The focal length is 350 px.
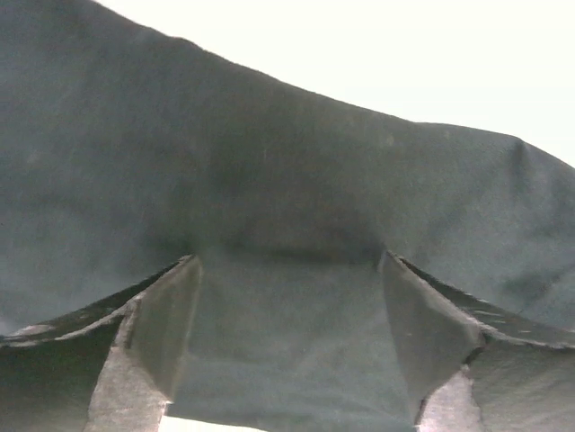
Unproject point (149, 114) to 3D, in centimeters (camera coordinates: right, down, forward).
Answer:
(-5.3, -3.8, 12.9)

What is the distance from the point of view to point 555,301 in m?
0.16

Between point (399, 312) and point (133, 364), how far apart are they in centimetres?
8.8

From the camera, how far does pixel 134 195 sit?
0.480 ft

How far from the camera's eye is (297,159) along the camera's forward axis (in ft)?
0.44

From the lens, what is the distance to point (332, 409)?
210 millimetres

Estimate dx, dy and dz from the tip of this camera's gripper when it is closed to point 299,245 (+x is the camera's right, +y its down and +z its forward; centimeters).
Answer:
(0.5, -0.7, 0.5)

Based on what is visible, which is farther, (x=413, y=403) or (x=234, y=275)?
(x=234, y=275)

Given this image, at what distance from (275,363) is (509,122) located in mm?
155

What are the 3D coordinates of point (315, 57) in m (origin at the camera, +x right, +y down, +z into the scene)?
(0.008, -0.053, 0.117)

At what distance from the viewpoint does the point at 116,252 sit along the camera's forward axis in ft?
0.53

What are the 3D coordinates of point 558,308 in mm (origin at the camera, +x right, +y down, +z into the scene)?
(125, 43, 164)

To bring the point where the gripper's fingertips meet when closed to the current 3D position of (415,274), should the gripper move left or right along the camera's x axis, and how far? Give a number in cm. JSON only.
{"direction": "right", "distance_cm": 4.2}

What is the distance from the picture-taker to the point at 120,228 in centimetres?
15.4

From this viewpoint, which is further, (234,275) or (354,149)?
(234,275)

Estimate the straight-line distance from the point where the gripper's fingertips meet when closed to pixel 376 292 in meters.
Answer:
0.05

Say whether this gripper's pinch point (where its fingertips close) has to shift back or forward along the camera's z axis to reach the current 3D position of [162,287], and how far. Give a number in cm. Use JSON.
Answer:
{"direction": "back", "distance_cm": 4.1}

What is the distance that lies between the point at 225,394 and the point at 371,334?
9.5 centimetres

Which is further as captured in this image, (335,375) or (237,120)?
(335,375)

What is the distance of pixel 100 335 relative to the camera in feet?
0.24

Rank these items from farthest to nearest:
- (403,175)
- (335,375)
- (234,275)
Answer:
1. (335,375)
2. (234,275)
3. (403,175)

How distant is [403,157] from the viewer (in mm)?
132

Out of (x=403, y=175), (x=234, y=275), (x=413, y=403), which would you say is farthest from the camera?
(x=234, y=275)

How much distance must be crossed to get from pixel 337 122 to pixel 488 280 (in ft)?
0.33

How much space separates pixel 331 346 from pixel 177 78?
14.3cm

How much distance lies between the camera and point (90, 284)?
6.78 inches

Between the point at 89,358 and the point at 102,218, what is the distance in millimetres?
96
